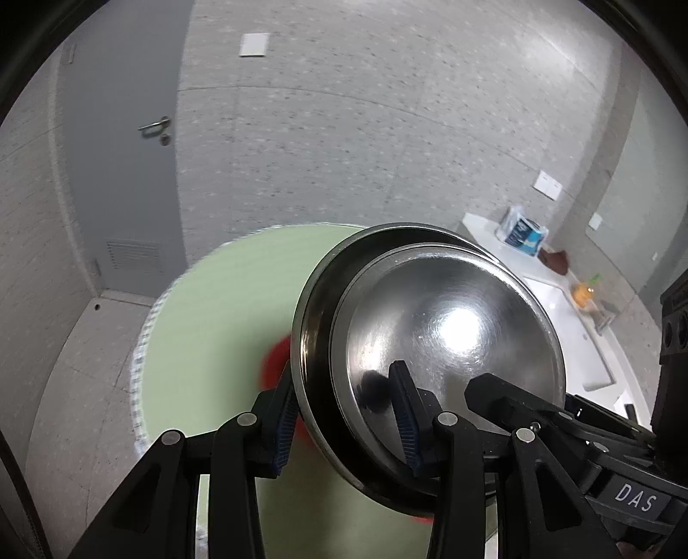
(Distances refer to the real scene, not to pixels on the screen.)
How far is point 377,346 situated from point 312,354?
37 mm

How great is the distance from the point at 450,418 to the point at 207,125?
3.067 ft

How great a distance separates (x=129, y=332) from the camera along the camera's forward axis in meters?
1.105

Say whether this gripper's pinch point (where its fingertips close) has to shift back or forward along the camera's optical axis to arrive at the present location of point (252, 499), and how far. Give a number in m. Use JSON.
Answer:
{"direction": "back", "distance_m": 0.081}

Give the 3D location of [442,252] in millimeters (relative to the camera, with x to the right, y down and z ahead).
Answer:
(59, -25, 151)

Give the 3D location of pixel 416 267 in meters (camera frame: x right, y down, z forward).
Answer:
(0.041, -0.015, 0.146)

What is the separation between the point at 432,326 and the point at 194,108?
2.958 feet

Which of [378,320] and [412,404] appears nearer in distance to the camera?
[412,404]

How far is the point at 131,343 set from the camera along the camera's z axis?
106.9cm

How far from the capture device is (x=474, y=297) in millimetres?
162

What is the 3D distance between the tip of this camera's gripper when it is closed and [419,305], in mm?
57

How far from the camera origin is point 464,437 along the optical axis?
67 mm

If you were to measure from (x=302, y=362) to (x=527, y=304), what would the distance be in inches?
6.05

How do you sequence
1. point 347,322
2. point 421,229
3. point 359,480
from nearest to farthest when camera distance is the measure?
1. point 359,480
2. point 347,322
3. point 421,229

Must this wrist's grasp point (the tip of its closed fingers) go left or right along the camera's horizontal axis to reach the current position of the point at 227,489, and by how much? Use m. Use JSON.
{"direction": "left", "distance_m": 0.028}

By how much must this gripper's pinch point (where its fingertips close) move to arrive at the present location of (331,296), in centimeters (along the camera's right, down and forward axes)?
(-0.5, -3.4, 0.1)

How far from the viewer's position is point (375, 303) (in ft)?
0.442

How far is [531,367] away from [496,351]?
29mm

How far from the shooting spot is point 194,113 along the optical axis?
604 millimetres

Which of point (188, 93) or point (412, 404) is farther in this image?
point (188, 93)

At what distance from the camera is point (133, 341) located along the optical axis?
1081 mm

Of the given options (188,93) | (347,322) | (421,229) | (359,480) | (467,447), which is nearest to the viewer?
(467,447)

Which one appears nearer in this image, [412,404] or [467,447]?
[467,447]

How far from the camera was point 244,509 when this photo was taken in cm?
4.3

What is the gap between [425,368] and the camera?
147 mm

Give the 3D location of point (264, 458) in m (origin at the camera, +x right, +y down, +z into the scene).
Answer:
(-0.023, 0.048, 0.066)

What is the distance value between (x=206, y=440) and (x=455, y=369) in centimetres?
14.3
